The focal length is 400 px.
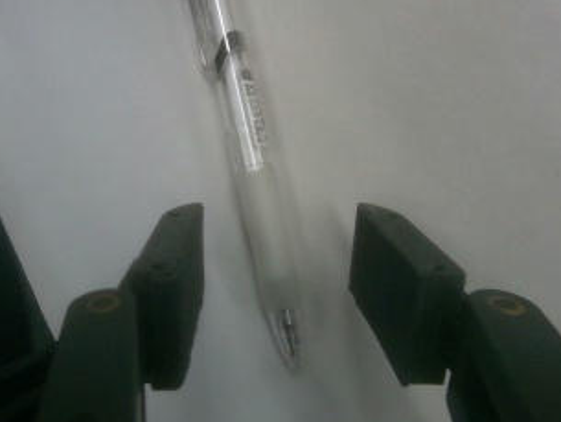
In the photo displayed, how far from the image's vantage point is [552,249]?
121 mm

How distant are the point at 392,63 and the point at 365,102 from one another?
0.01 m

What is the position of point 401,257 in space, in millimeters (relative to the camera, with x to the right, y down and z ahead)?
(23, 9, 78)

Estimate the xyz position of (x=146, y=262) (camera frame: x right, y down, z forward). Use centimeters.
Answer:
(-2.5, 1.0, 7.3)

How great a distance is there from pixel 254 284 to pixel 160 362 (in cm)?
5.2

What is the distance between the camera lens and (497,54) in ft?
0.42

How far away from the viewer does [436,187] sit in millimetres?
123

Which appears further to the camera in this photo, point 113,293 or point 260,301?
point 260,301

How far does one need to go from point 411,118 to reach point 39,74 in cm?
12.3

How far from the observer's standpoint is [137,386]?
5.0 centimetres

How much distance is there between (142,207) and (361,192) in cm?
6.8

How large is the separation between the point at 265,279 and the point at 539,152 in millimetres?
89

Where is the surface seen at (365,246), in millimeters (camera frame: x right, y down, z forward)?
(19, 8, 93)

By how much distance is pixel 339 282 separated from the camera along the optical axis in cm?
12.1

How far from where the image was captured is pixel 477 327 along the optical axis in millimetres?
66

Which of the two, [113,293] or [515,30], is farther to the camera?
[515,30]

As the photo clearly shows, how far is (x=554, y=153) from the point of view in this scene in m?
0.12

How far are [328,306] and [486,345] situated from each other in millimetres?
61

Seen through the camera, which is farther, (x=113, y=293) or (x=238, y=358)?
(x=238, y=358)

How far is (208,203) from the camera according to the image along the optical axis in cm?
12.4

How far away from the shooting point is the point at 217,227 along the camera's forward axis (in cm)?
12.3
